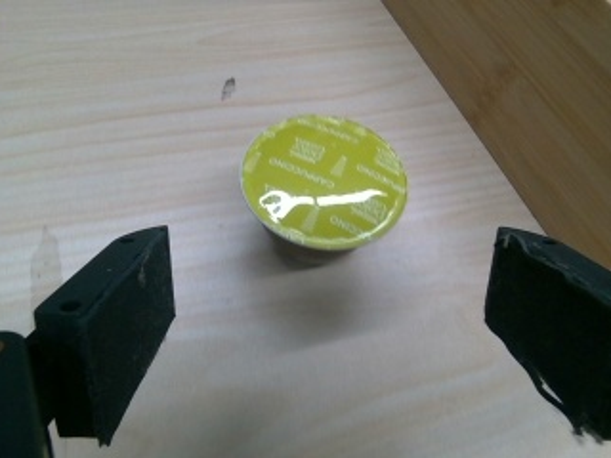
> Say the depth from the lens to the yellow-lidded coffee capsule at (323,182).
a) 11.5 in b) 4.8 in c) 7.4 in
b
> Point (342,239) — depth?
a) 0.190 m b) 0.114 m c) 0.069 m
b
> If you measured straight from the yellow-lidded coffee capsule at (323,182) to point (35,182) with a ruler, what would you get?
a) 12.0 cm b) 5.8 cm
a
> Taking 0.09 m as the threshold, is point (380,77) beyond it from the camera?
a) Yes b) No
a
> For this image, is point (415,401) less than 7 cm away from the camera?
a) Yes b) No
b
